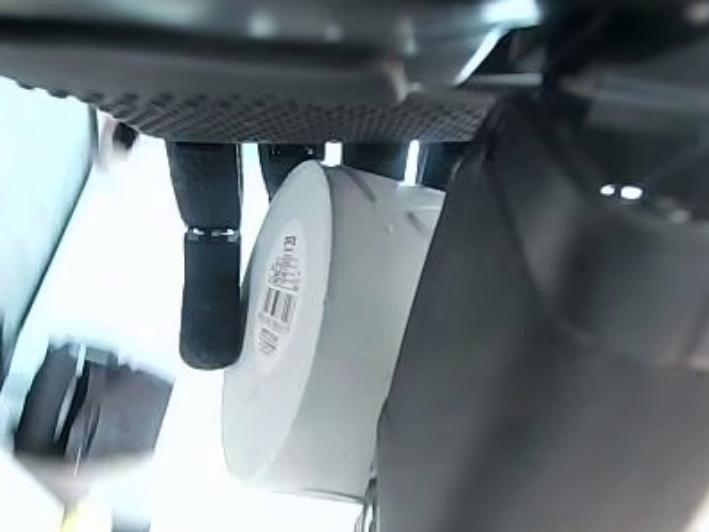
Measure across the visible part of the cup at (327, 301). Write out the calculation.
True span ≈ 6.5 cm
Edges: (276, 492), (363, 170)
Span in pixels = √((363 - 276)² + (492 - 170)²) = 334 px
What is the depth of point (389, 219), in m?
0.10
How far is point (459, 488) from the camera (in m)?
0.06
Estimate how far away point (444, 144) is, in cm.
10.9
